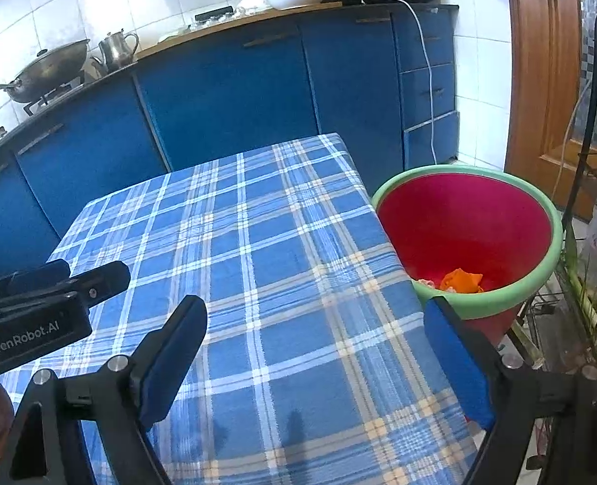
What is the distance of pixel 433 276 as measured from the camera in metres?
0.52

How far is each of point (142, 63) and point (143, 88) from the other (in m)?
0.06

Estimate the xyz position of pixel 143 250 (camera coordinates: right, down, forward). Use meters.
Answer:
(-0.214, 0.014, 0.383)

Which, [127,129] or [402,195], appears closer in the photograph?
[402,195]

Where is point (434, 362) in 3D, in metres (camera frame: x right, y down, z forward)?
(0.094, 0.086, 0.189)

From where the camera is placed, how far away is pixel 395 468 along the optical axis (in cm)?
14.2

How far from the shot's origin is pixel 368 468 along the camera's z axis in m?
0.15

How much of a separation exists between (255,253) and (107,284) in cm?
18.9

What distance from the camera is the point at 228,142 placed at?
793mm

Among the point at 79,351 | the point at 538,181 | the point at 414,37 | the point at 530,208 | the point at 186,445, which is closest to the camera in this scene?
the point at 186,445

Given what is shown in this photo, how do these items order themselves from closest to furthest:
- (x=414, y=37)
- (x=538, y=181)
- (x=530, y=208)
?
(x=530, y=208)
(x=414, y=37)
(x=538, y=181)

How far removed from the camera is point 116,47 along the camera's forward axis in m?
0.77

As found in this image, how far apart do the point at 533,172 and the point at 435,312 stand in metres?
1.29

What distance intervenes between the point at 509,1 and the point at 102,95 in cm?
135.6

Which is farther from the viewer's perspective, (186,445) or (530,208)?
(530,208)

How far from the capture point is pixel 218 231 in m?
0.37

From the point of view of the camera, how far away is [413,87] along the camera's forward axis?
1.01 meters

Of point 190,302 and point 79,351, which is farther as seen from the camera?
point 79,351

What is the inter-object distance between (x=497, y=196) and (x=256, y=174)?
0.37 metres

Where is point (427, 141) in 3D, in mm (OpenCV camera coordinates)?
(563, -436, 1195)

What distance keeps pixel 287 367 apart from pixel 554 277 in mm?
864

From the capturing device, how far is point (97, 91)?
54.4 cm

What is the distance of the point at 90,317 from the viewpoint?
30.3 cm
